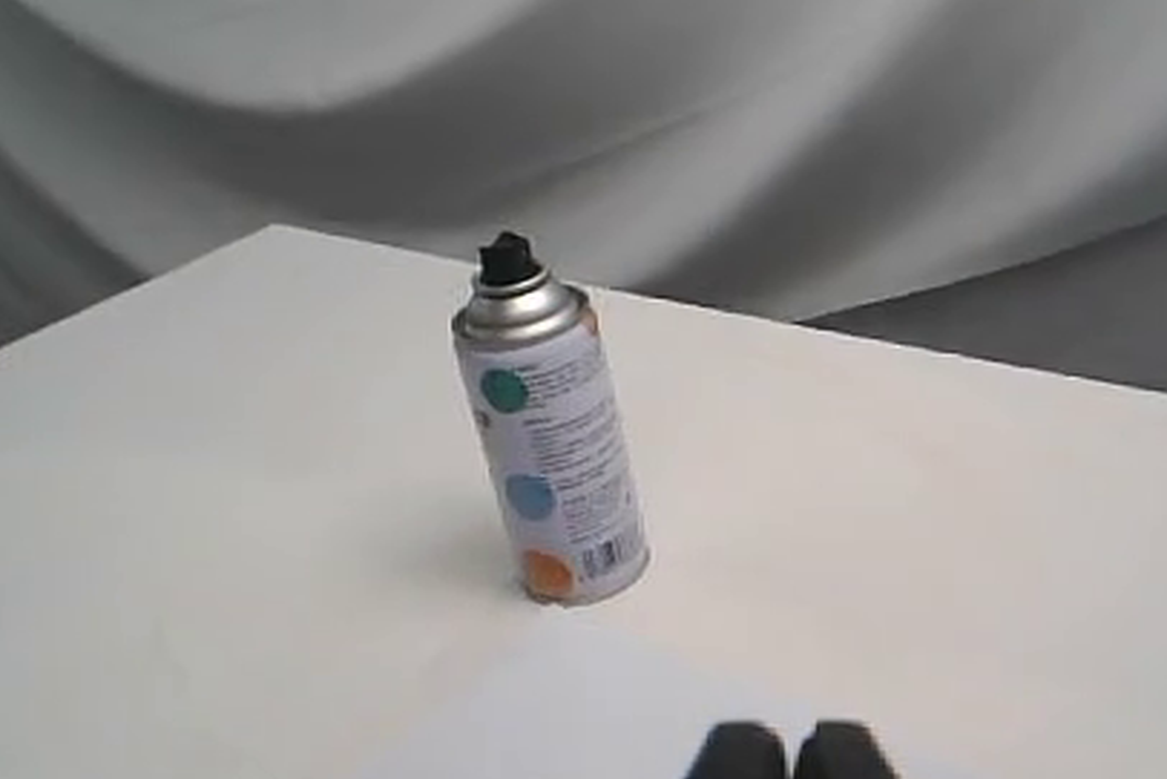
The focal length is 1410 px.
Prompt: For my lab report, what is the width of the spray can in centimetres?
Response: 5.7 centimetres.

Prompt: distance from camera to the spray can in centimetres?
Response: 56.1 centimetres.

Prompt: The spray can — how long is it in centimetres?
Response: 16.1 centimetres.

